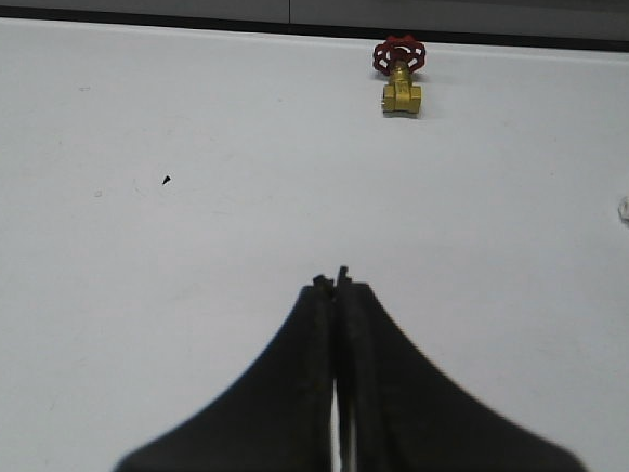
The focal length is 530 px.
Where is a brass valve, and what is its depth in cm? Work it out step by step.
Pixel: (400, 56)
Edge pixels: (395, 110), (400, 38)
Span in the image = √((400 - 395)² + (110 - 38)²) = 72 px
Actual span ≈ 7.2 cm
Distance from the camera = focal length × actual span / span in the image = 530 × 7.2 / 72 = 53.0 cm
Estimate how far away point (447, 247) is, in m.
0.397
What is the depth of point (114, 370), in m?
0.319
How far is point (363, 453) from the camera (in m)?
0.071
